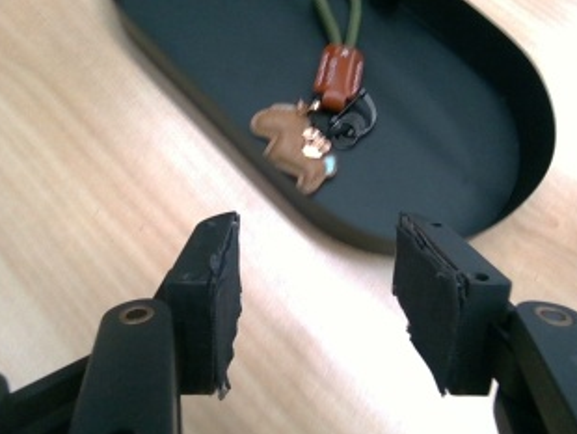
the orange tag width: 25 millimetres
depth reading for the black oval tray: 231 millimetres
